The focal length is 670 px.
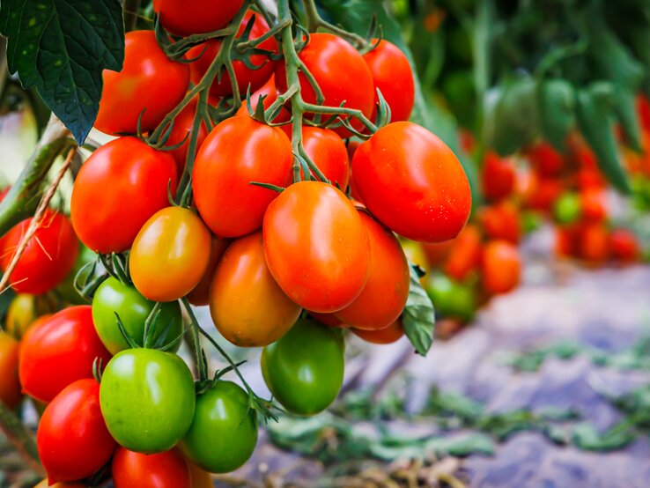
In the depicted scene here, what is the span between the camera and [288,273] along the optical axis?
0.44 m

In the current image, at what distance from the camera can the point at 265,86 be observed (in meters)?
0.57

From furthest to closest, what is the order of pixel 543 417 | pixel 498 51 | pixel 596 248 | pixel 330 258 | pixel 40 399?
pixel 596 248 → pixel 498 51 → pixel 543 417 → pixel 40 399 → pixel 330 258

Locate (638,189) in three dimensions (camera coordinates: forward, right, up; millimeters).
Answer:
(2957, 1395, 241)

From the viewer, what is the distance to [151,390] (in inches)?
18.7

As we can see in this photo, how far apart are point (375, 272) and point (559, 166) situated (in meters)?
2.01

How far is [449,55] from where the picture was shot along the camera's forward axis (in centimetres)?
157

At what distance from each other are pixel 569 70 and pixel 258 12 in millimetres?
1128

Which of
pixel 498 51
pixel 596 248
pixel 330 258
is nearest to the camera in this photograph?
pixel 330 258

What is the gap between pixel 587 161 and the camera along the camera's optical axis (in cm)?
235

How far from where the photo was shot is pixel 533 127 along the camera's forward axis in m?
1.47

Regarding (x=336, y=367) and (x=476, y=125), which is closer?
(x=336, y=367)

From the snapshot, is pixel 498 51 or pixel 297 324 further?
pixel 498 51

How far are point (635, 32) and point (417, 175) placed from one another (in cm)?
146

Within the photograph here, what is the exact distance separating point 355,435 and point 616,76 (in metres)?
0.96

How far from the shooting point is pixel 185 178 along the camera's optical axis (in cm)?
52

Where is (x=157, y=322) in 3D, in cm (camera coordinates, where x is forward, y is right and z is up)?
(52, -13, -6)

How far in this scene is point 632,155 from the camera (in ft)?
9.05

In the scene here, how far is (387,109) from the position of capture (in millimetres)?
520

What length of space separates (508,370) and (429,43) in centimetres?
80

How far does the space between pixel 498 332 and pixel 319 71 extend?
1605 mm

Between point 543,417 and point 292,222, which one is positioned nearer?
point 292,222

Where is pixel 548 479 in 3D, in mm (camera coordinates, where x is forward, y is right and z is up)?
(1057, 354, -374)
